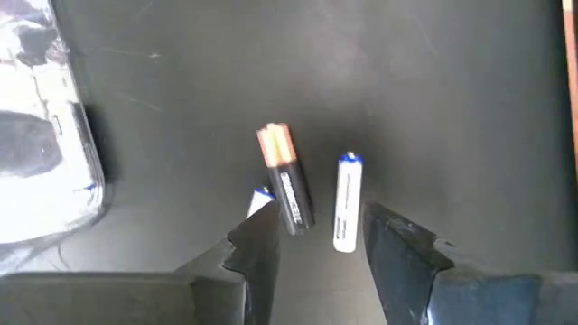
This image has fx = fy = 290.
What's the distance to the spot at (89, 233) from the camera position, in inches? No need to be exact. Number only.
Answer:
6
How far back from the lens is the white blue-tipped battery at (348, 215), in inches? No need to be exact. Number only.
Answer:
5
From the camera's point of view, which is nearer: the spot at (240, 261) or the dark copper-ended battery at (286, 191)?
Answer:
spot at (240, 261)
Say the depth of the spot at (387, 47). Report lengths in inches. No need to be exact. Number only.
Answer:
5
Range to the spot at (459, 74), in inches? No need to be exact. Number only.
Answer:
5
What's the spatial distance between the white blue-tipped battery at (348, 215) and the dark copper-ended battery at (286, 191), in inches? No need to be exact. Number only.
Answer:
1
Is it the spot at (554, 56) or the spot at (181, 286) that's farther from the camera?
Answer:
spot at (554, 56)
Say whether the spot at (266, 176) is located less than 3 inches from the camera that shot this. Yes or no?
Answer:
no
